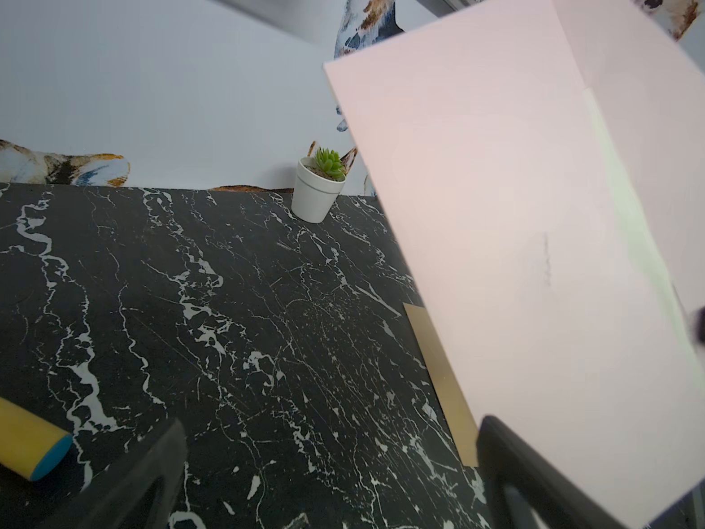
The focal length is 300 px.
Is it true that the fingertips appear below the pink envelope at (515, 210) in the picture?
Yes
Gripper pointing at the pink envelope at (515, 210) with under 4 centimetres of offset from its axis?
No
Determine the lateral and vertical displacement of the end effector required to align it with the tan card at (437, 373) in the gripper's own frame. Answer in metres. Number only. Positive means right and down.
[0.132, 0.200]
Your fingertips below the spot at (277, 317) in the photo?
Yes
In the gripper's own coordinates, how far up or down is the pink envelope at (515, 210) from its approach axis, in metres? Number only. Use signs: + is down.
-0.051
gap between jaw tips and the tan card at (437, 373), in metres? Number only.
0.323
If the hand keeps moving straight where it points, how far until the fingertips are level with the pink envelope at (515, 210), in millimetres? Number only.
54
